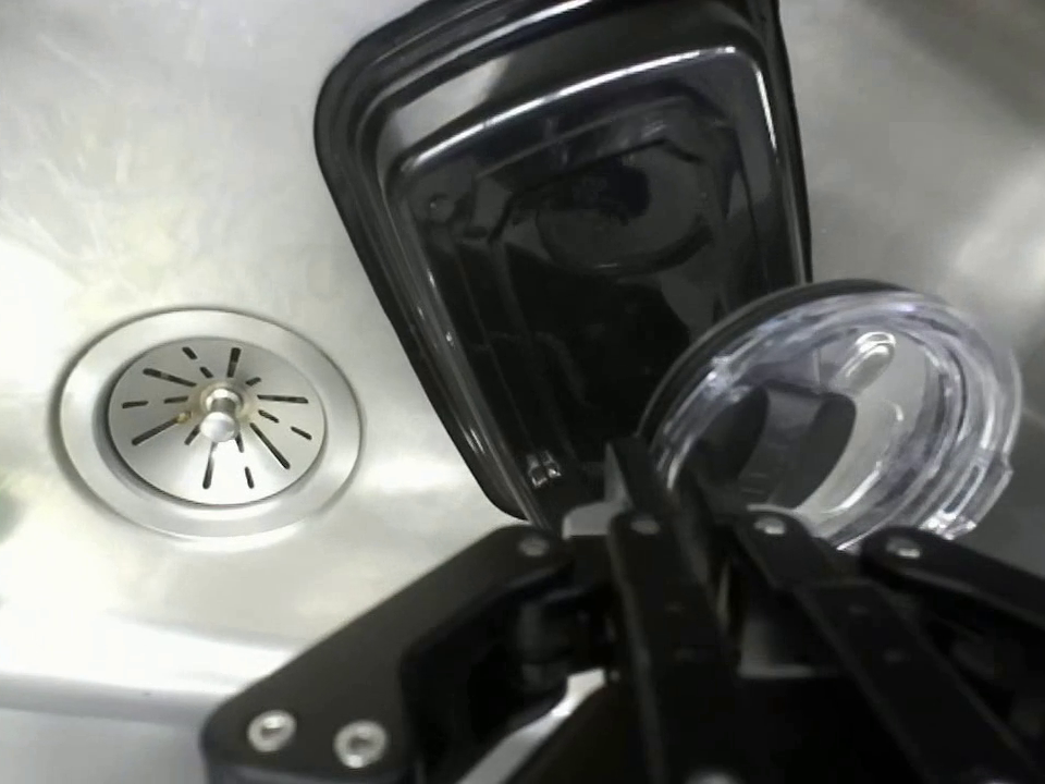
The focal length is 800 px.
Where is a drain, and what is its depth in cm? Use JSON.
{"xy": [206, 401], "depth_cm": 30.2}
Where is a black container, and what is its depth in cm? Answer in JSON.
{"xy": [560, 137], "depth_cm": 20.9}
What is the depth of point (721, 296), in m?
0.243
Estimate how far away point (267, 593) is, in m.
0.364
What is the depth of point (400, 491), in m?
0.343
